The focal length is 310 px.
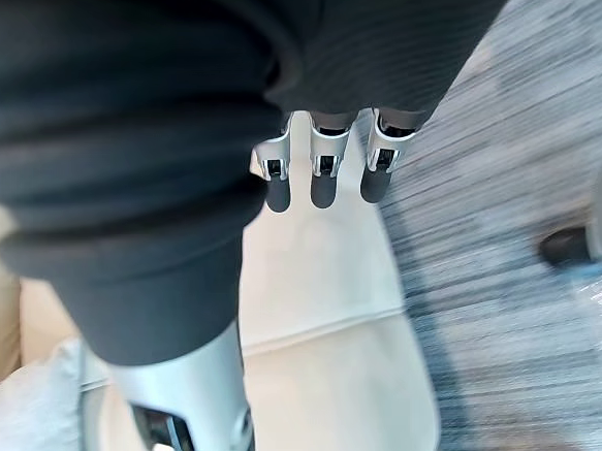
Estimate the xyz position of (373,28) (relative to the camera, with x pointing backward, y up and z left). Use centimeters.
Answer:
(-5.8, 3.6, -1.3)

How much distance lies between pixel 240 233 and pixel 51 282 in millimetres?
33

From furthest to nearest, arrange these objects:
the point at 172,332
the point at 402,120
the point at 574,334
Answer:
the point at 574,334, the point at 402,120, the point at 172,332

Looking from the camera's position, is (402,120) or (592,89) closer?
(402,120)

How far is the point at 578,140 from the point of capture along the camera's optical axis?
0.481 m

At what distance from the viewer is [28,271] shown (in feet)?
0.167

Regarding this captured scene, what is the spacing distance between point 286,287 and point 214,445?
0.778 ft

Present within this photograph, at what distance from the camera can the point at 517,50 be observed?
53.7 centimetres

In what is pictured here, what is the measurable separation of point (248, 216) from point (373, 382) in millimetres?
338

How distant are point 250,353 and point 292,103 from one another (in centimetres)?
26.1

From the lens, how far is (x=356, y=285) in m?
0.386

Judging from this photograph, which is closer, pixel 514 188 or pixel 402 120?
pixel 402 120

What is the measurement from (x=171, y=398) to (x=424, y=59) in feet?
0.293

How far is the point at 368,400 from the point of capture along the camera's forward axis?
1.034 feet

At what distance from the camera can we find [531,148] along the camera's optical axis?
515 millimetres

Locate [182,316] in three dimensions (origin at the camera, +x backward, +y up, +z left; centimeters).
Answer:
(-5.9, -1.7, 2.3)

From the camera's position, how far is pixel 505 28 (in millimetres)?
550

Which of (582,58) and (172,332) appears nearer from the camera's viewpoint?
(172,332)

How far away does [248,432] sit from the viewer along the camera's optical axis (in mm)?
78

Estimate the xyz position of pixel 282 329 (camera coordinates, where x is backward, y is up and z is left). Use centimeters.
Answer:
(-29.4, -9.9, 1.7)

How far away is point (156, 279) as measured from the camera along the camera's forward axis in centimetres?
5.5

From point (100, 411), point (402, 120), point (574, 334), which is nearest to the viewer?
point (402, 120)

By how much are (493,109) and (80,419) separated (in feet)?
2.534
